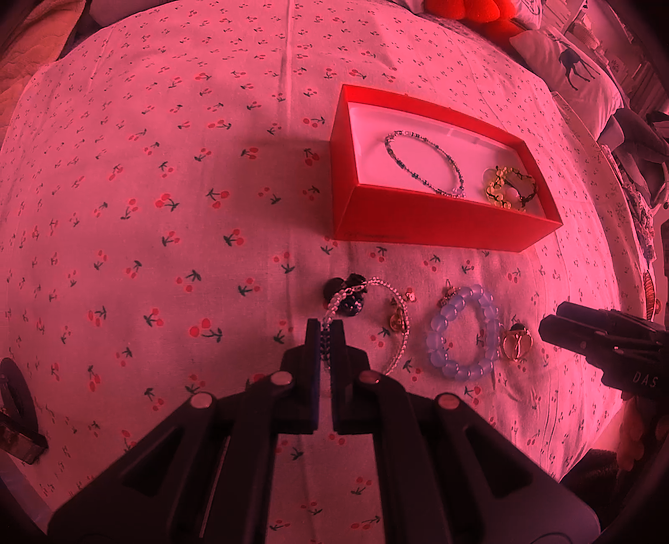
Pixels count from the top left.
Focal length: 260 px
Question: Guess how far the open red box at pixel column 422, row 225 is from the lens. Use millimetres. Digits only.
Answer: 146

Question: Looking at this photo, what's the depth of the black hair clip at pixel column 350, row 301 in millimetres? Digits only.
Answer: 139

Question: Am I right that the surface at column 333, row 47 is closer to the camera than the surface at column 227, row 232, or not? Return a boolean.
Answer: false

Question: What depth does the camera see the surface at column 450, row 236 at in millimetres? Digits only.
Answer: 158

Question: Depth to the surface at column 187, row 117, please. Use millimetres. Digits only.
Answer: 169

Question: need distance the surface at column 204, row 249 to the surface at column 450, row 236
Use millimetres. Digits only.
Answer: 156

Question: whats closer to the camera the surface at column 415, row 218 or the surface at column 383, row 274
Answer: surface at column 415, row 218

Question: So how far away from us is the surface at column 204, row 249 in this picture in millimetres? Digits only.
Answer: 138

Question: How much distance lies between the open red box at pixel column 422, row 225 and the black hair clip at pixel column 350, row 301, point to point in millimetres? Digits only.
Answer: 63

